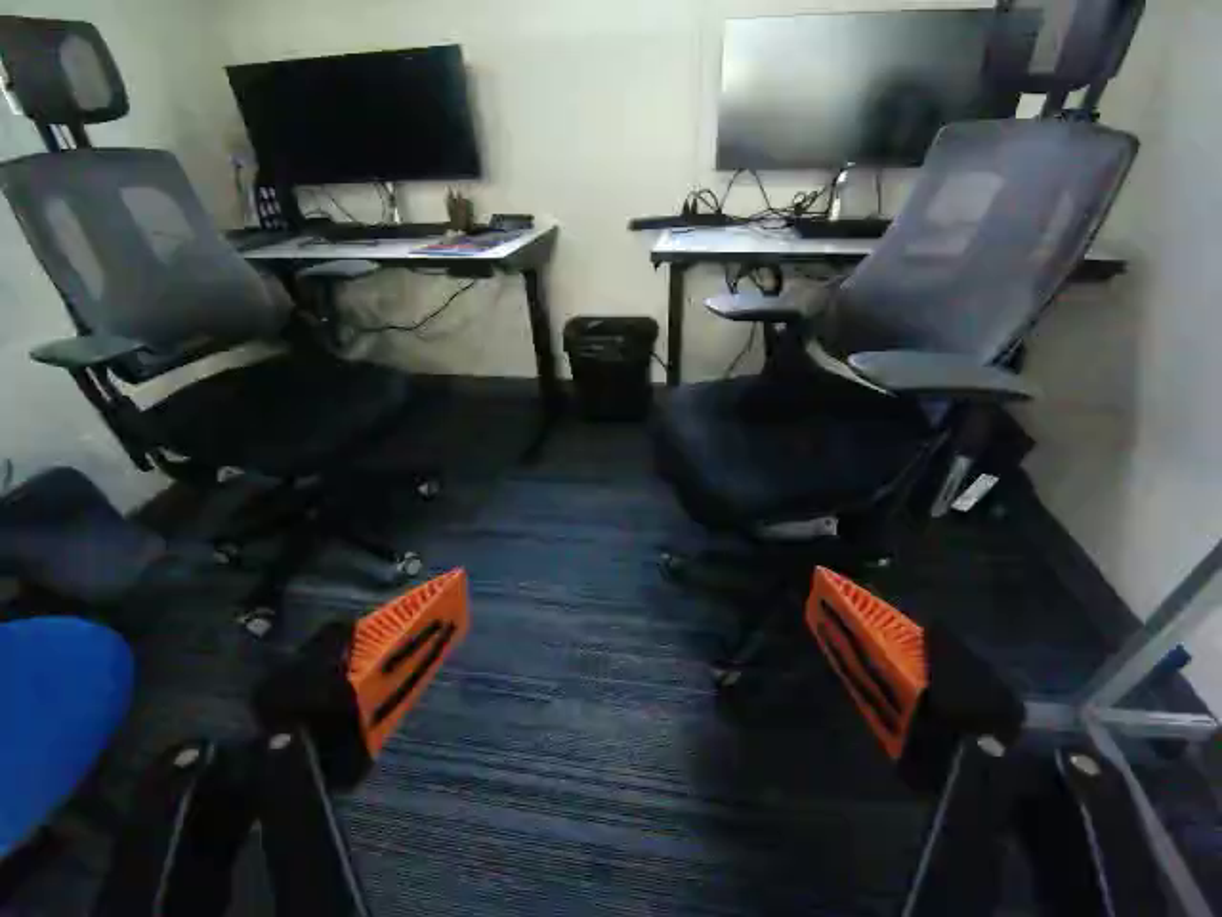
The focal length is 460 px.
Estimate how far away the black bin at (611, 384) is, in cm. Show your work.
Real size ≈ 42.3 cm
Opposite edges: (611, 318), (611, 421)
Size in the image = 421 - 318 = 103 px
Depth = focal length * real size / size in the image = 460 * 42.3 / 103 = 188.9 cm
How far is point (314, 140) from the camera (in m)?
1.505
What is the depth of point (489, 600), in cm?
123.9
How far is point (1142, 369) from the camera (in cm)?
107.0
